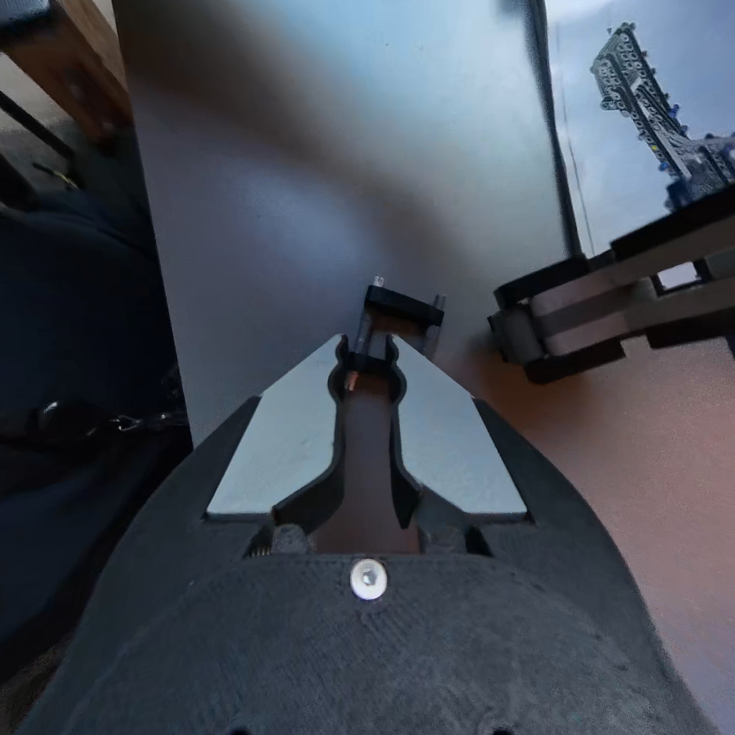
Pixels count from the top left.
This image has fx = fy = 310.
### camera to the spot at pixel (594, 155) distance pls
16 centimetres.

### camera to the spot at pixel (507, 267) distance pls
16 centimetres.

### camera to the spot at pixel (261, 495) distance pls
7 centimetres.

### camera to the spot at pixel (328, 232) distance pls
16 centimetres.

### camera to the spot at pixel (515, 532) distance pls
6 centimetres.

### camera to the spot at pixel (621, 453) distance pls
16 centimetres.

